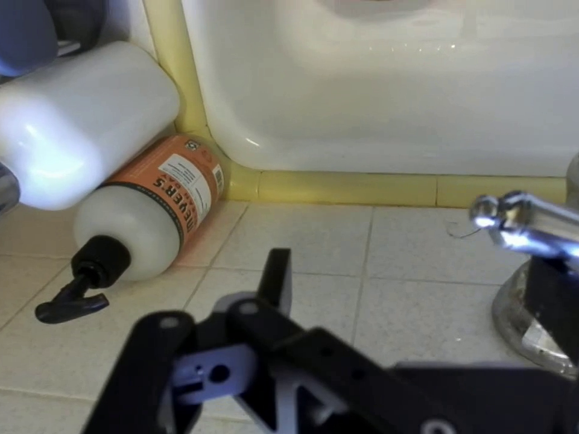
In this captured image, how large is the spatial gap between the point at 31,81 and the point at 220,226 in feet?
0.532

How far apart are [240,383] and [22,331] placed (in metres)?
0.229

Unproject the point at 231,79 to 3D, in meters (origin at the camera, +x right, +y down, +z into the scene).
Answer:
(-0.049, -0.117, 0.383)

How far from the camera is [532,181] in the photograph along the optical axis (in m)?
0.341

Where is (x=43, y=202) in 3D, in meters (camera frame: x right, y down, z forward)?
(-0.138, -0.008, 0.262)

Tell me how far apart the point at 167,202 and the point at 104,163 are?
4.5 centimetres

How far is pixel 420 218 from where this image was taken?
1.126ft

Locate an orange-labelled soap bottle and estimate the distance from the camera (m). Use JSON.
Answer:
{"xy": [146, 211], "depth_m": 0.285}

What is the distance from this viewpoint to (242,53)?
0.397m

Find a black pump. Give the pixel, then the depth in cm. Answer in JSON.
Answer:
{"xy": [95, 266], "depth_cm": 26.3}

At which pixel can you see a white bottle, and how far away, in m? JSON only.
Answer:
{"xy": [78, 126], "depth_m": 0.258}

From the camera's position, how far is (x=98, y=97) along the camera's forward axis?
27.8 centimetres

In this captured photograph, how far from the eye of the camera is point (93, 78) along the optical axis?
0.283 metres

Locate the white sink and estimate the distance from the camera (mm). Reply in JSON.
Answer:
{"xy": [393, 114], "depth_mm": 402}

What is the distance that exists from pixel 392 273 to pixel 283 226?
101 mm

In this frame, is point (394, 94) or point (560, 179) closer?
point (560, 179)

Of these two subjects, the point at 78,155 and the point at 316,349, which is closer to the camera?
the point at 316,349

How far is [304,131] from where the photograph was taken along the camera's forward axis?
395 millimetres

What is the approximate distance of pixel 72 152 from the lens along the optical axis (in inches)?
10.04

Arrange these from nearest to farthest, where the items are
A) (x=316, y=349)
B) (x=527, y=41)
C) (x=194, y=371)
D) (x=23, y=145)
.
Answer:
1. (x=316, y=349)
2. (x=194, y=371)
3. (x=23, y=145)
4. (x=527, y=41)

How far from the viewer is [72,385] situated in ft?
0.812
